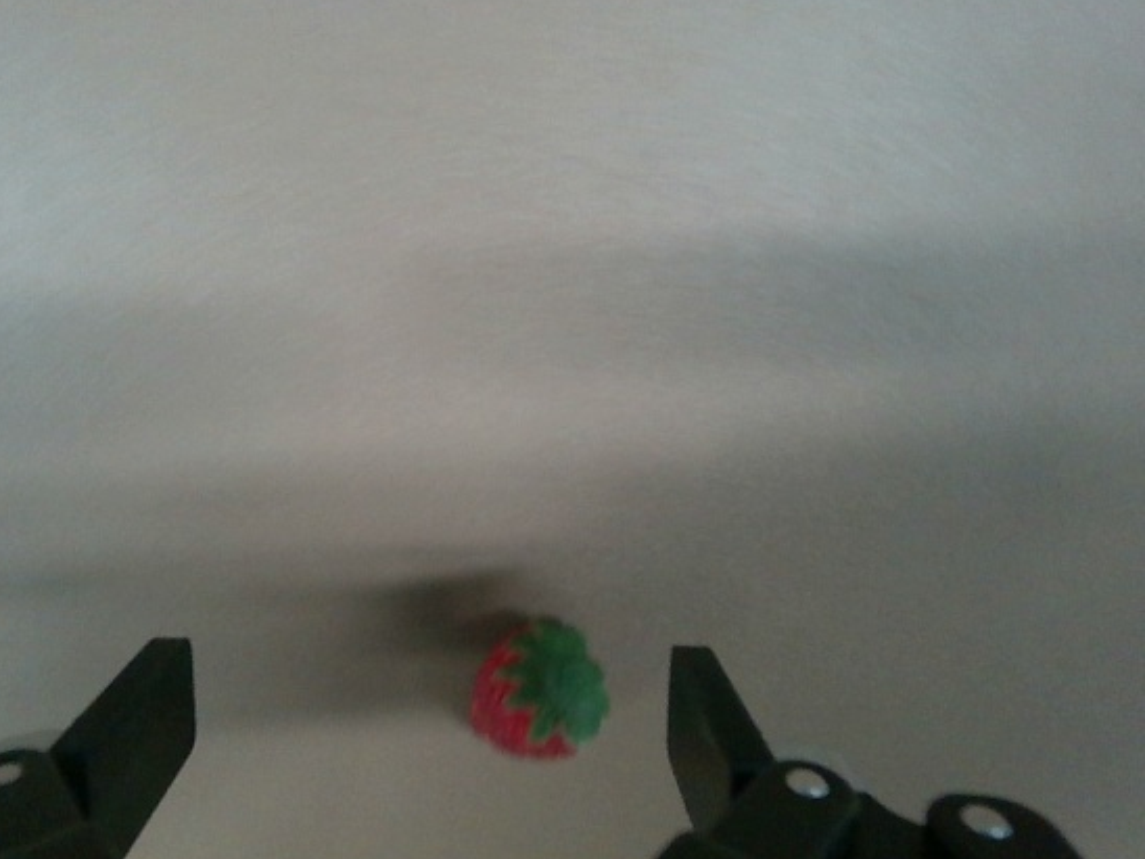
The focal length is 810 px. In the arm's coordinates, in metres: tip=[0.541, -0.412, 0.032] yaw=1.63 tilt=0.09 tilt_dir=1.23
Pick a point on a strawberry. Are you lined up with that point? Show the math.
Strawberry: pixel (540, 699)
Where the gripper would land: (429, 620)
Error right in the image ~ 0.024 m
Error up in the image ~ -0.010 m
Image right, in the arm's axes = (cos(yaw), sin(yaw)) = (cos(1.63), sin(1.63)) = (-0.059, 0.998)
Image up, in the arm's axes = (-sin(yaw), cos(yaw)) = (-0.998, -0.059)
Move = error right * image right + error up * image up = 0.024 * (-0.059, 0.998) + (-0.010) * (-0.998, -0.059) = (0.009, 0.025) m
New position = tip + move = (0.541, -0.412) + (0.009, 0.025) = (0.550, -0.387) m
Distance to move = sqrt(0.009**2 + 0.025**2) = 0.027 m
Lined up (within 0.02 m)? 0.027 >= 0.02, so no
